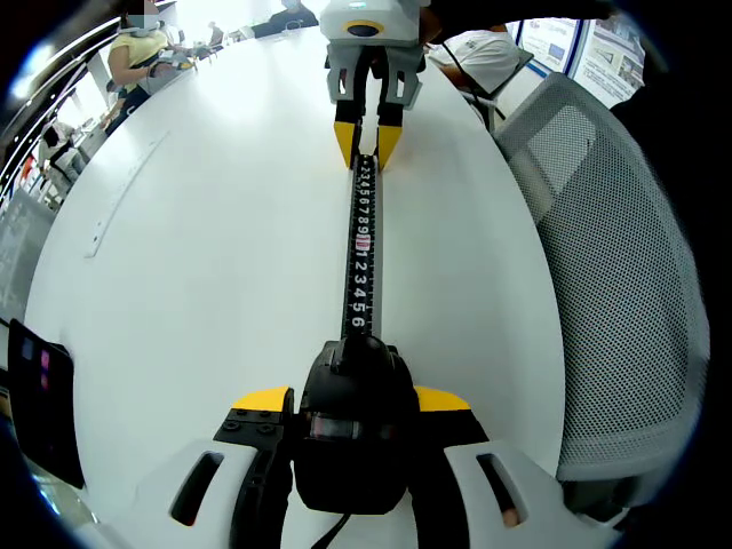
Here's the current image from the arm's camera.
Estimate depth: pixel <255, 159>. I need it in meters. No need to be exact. 0.24
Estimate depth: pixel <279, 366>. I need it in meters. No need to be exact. 0.17
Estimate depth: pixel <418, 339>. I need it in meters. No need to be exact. 0.17
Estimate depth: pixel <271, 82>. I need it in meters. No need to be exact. 0.36
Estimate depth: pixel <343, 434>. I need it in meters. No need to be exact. 0.07
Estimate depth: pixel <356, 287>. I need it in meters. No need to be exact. 0.18
